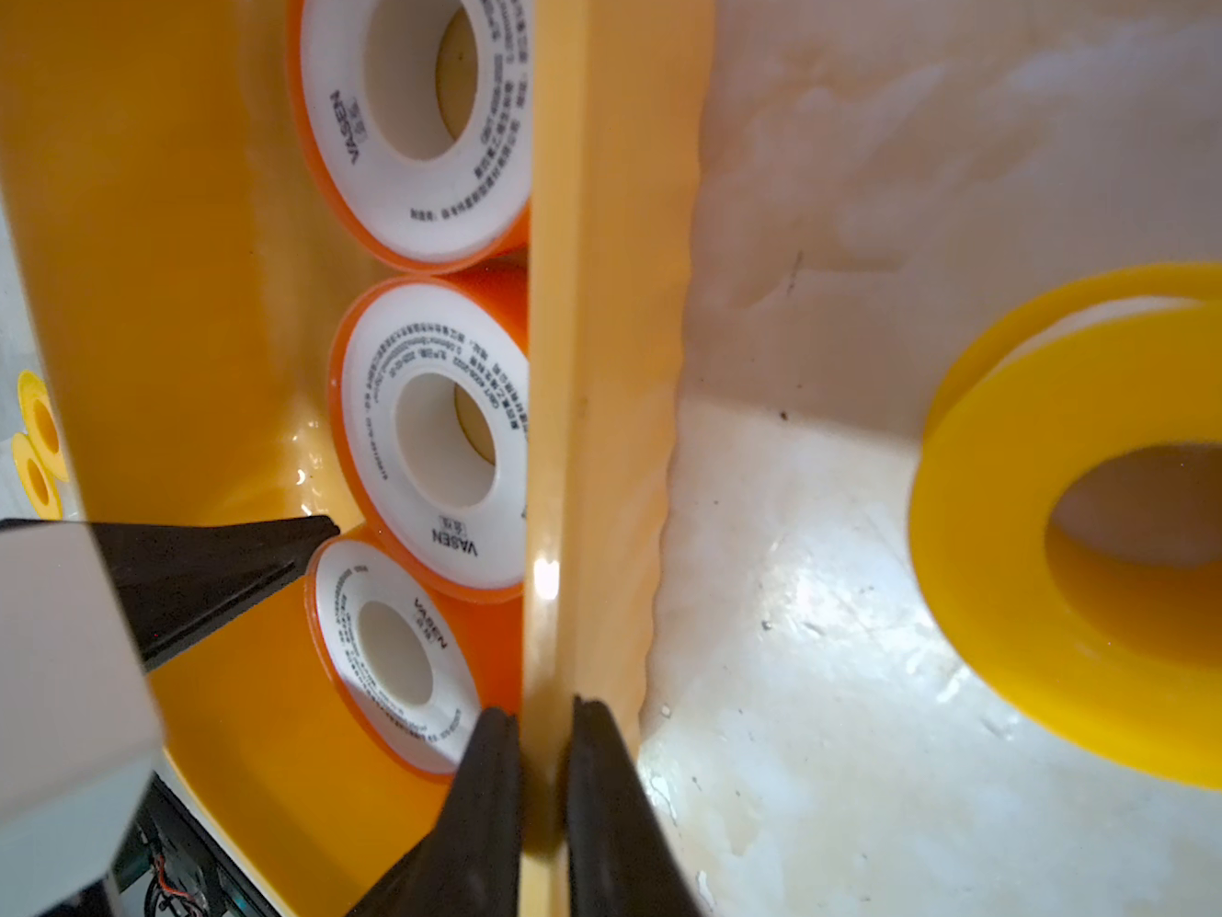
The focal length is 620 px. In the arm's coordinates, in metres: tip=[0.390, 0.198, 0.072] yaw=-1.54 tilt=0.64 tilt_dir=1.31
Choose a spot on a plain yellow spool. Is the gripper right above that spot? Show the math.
Plain yellow spool: at (1209, 542)
Going straight down, the gripper lands at: (699, 567)
Error right in the picture ≈ 0.075 m
Error up in the picture ≈ 0.032 m
Picture right, in the arm's axes = (cos(yaw), sin(yaw)) = (cos(-1.54), sin(-1.54)) = (0.031, -1.000)
Picture up, in the arm's axes = (-sin(yaw), cos(yaw)) = (1.000, 0.031)
Move = error right × picture right + error up × picture up = 0.075 × (0.031, -1.000) + 0.032 × (1.000, 0.031) = (0.034, -0.074) m
New position = tip + move = (0.390, 0.198) + (0.034, -0.074) = (0.424, 0.124) m
Distance to move = √(0.034² + (-0.074)²) = 0.081 m
Lined up (within 0.02 m)? 0.081 ≥ 0.02, so no
